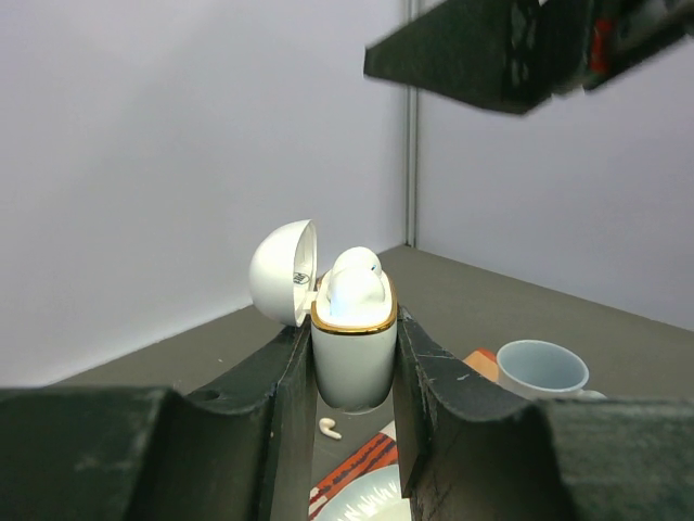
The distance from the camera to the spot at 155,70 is 60.1 cm.
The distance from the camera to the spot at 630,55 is 15.5 cm.
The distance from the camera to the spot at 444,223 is 100.7 cm.
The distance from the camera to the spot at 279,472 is 6.6 cm.
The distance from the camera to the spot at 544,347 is 45.8 cm.
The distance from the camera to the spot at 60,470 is 3.1 cm.
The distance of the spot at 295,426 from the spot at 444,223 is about 96.1 cm.
